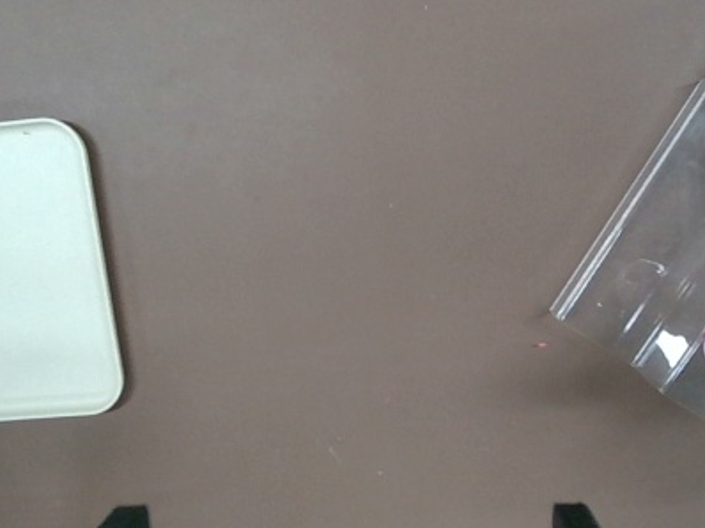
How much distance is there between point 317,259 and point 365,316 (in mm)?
64

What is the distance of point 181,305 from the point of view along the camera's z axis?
62.7 cm

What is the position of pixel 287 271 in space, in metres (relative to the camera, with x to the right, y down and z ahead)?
(-0.055, 0.007, 0.611)

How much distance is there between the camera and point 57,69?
1.992 feet

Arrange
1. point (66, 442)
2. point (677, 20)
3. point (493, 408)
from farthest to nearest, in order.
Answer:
point (66, 442) → point (493, 408) → point (677, 20)

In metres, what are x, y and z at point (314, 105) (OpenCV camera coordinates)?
(-0.031, -0.131, 0.585)

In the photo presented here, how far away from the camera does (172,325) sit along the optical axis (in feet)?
2.071

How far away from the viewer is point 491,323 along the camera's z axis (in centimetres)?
59.8

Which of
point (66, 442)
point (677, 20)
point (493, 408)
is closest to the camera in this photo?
point (677, 20)

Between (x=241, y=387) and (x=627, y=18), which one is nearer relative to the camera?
(x=627, y=18)

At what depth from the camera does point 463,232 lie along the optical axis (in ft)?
1.930

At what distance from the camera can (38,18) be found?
602 millimetres

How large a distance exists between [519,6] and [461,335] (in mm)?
274

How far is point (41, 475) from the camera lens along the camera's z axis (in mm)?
676

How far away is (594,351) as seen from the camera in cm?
59.1

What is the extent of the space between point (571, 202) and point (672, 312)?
0.412 feet

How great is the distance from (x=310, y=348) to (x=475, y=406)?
0.504 ft

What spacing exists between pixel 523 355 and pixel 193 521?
0.341m

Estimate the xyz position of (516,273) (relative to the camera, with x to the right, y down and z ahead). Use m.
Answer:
(0.139, 0.008, 0.588)

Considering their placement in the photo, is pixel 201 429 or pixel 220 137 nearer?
pixel 220 137

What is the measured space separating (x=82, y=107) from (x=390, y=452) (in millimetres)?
398

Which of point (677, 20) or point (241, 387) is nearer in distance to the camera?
point (677, 20)

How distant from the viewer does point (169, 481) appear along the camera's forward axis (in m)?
0.658
